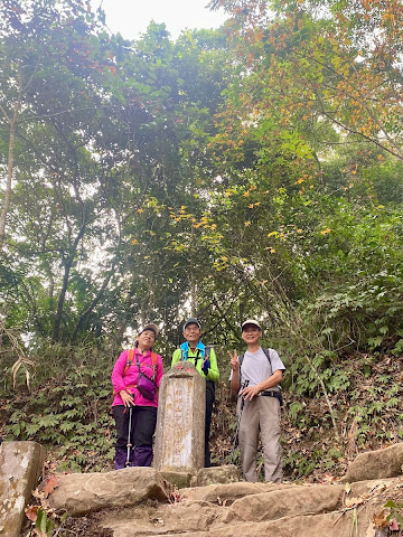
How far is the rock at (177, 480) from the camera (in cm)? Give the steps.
Opposite edges: (158, 472), (192, 475)
Real size ≈ 32.9 cm
Size in the image = √((192 − 158)² + (475 − 472)²) = 34 px
Focal length ≈ 420 px
Distance = focal length × real size ÷ size in the image = 420 × 32.9 ÷ 34 = 406.4 cm
